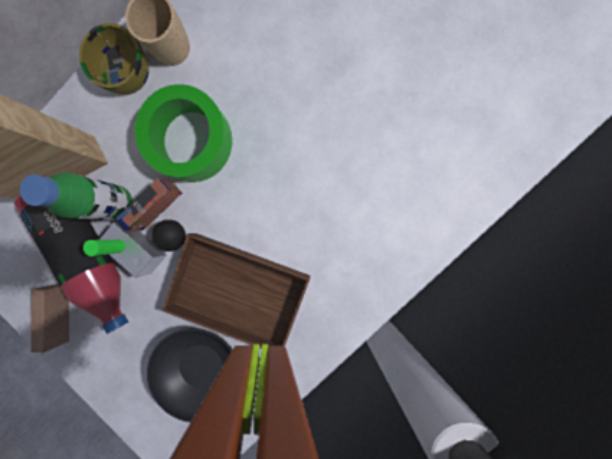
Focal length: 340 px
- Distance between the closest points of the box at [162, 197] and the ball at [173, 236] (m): 0.013
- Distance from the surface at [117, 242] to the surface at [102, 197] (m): 0.055
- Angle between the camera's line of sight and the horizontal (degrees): 89
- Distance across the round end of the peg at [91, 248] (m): 0.017
